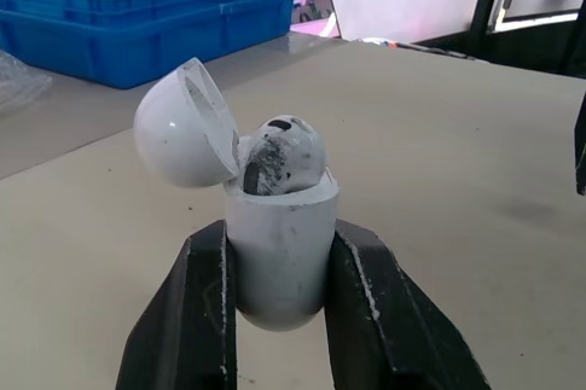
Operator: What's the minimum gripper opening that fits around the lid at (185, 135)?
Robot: 1.8 centimetres
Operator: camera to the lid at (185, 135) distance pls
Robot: 7.2 centimetres
